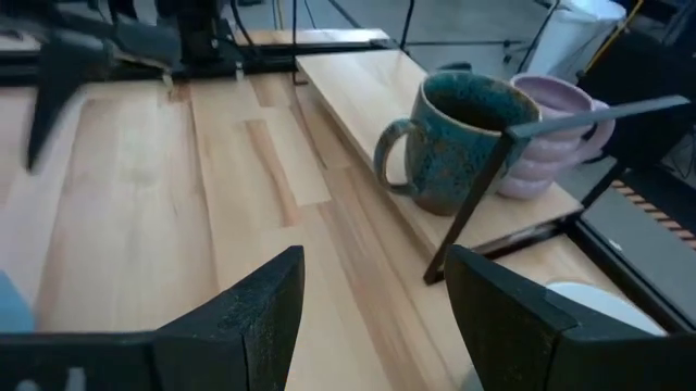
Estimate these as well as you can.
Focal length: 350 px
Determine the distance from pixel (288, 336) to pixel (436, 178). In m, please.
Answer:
About 0.24 m.
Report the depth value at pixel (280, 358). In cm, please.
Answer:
About 8 cm.
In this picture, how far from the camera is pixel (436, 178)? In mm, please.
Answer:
About 302 mm.
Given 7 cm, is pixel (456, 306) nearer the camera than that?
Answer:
No.
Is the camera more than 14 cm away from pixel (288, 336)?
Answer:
No.
